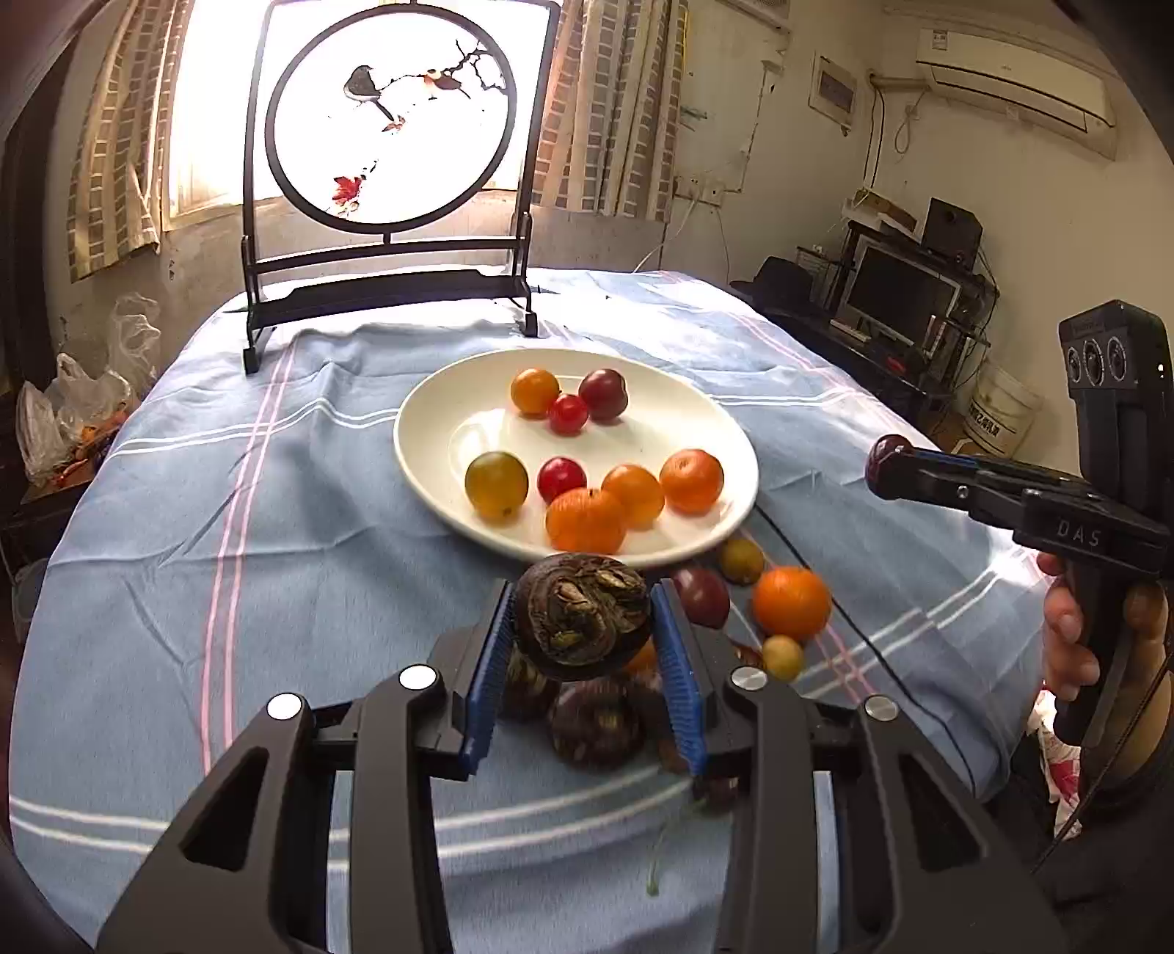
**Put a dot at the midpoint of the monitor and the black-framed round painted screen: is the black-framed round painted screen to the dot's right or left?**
Left.

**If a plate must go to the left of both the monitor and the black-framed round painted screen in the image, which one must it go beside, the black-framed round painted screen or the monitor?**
The black-framed round painted screen.

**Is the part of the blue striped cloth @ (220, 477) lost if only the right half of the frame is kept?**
Yes.

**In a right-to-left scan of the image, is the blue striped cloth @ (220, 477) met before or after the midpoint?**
After.

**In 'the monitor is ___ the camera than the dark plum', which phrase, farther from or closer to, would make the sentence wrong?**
Closer to.

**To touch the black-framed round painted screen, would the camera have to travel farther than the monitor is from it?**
No.

